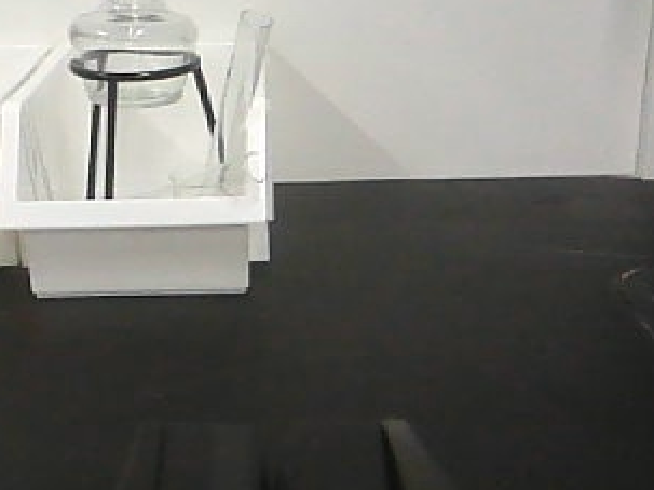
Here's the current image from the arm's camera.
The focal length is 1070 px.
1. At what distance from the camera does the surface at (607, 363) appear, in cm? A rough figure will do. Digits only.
56
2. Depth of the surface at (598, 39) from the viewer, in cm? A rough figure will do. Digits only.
80
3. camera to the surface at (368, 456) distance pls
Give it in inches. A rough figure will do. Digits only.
4
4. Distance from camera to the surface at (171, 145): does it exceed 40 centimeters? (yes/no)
Yes.
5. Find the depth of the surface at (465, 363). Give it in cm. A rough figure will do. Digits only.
55
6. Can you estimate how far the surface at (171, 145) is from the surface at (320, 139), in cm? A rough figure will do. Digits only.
17
